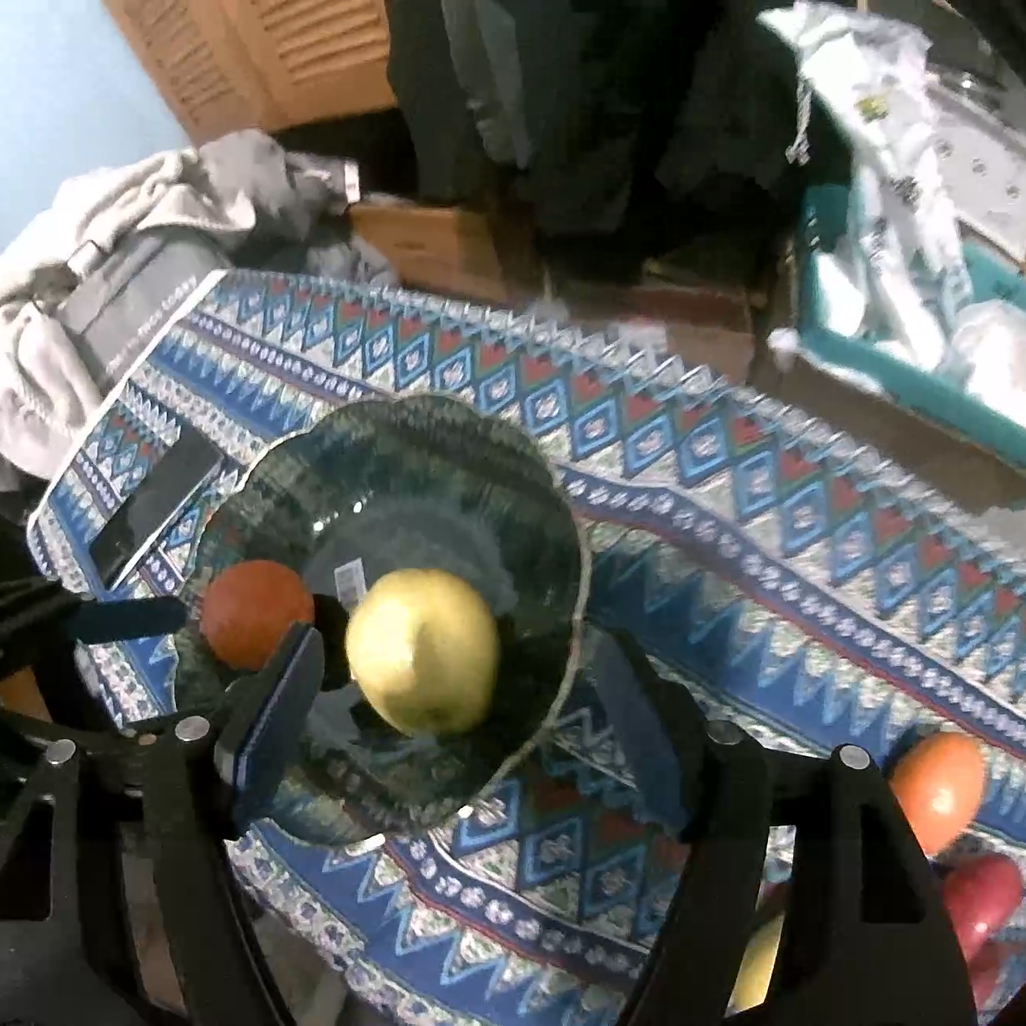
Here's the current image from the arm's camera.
What's the grasp width for the pear at x=422, y=639? Answer: 2.6 in
How far off is the small orange fruit at x=256, y=600 from whoever took this picture? Answer: 9.8 in
